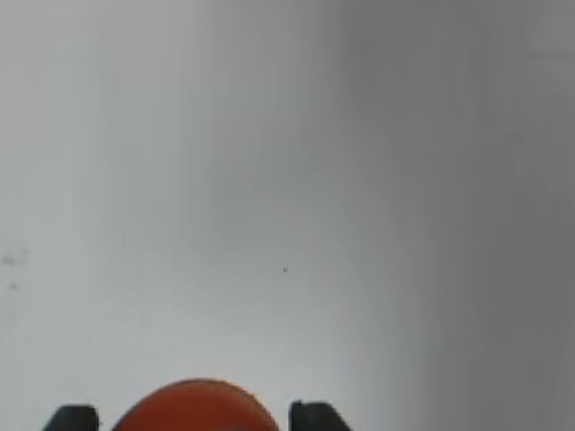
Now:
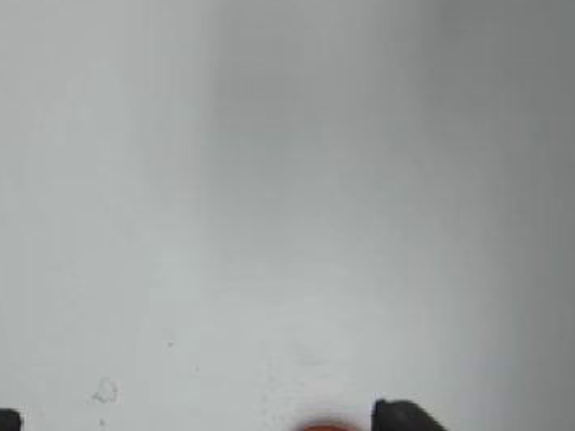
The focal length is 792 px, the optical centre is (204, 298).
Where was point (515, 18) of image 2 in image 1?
out of view
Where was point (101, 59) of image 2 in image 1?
out of view
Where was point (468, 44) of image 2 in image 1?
out of view
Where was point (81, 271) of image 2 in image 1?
out of view
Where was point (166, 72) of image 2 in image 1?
out of view
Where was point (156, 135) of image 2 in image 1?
out of view
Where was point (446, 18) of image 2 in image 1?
out of view
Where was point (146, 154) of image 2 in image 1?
out of view
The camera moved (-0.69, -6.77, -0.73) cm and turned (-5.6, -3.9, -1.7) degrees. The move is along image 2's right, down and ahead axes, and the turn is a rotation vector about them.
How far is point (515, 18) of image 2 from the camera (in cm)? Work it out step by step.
In image 1: out of view, so can't triangulate
Estimated depth: about 19.7 cm
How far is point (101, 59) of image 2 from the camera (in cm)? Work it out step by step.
In image 1: out of view, so can't triangulate
Estimated depth: about 22.4 cm
